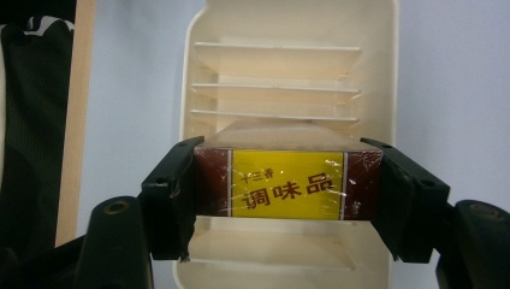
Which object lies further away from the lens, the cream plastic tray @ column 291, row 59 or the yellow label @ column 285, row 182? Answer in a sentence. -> That would be the cream plastic tray.
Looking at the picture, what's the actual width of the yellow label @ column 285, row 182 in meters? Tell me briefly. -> Close to 0.021 m.
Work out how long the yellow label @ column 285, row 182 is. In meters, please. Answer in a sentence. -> My estimate is 0.034 m.
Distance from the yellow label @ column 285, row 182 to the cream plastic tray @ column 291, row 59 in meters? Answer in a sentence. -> It's about 0.146 m.
